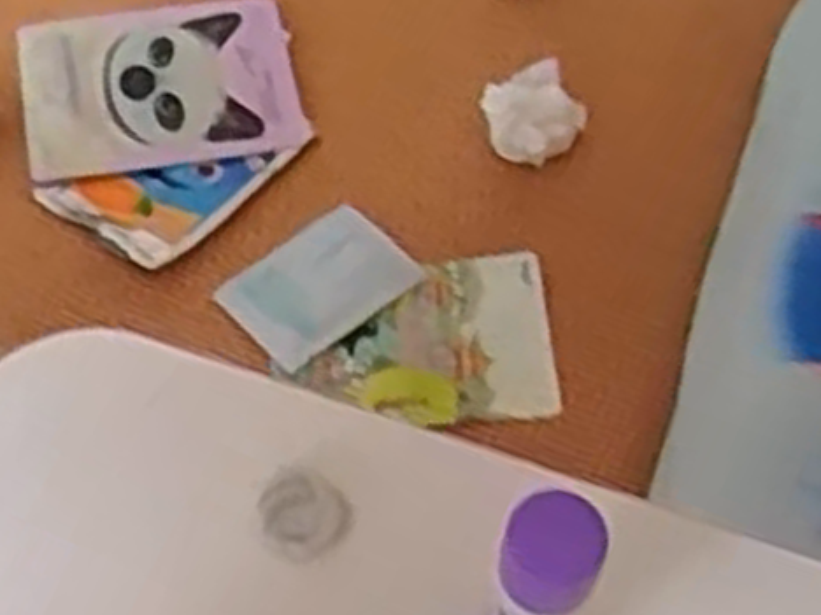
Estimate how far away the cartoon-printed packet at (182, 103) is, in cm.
82.6
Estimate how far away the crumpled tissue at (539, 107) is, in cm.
81.6
